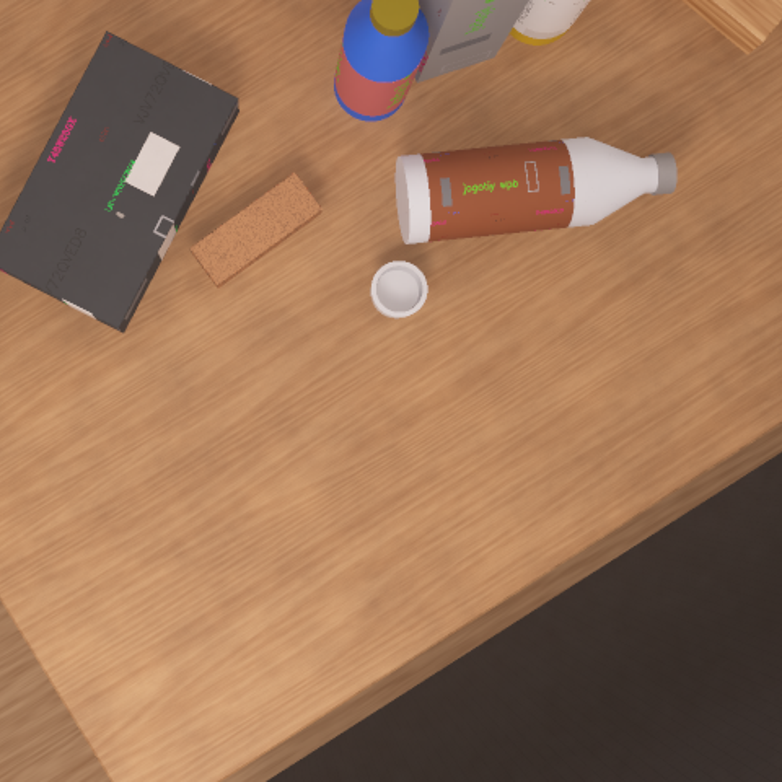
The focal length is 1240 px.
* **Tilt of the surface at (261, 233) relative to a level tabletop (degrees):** 0
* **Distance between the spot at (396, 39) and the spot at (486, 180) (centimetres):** 13.0
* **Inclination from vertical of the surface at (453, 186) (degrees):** 90
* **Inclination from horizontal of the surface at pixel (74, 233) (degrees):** 0
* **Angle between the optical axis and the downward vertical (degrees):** 7
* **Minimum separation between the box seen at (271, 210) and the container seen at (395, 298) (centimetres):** 6.1
